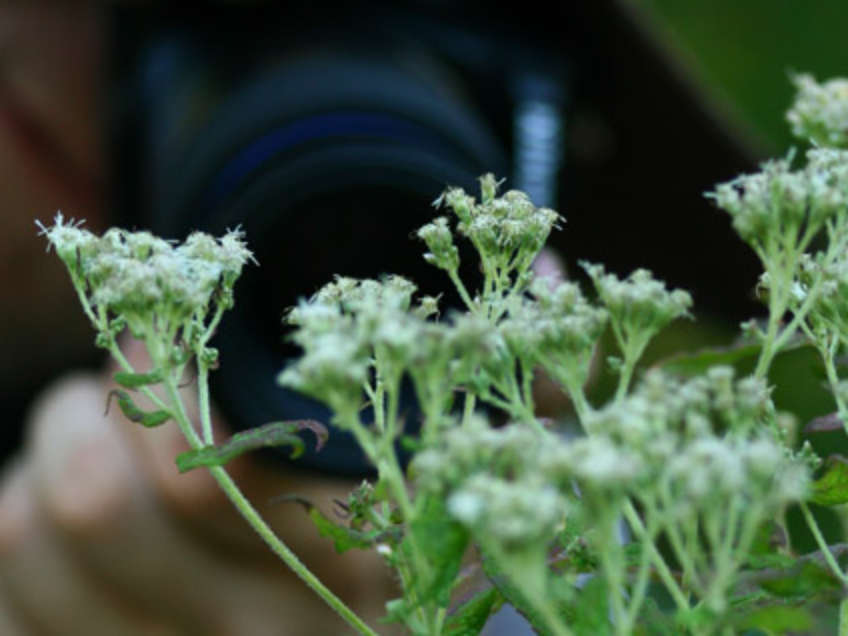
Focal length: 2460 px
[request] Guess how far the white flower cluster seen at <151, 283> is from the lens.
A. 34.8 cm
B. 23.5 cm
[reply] A
